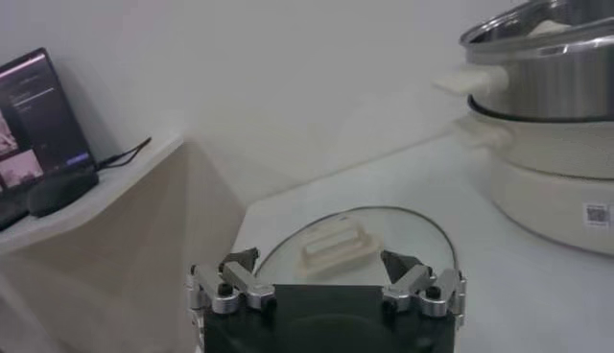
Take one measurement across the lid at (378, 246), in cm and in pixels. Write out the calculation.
Real size ≈ 25.5 cm
Endpoints: (278, 246), (450, 246)
Apparent size = 450 − 278 = 172 px
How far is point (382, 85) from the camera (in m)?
0.626
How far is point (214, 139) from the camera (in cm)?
67.0
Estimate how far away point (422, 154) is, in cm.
61.8
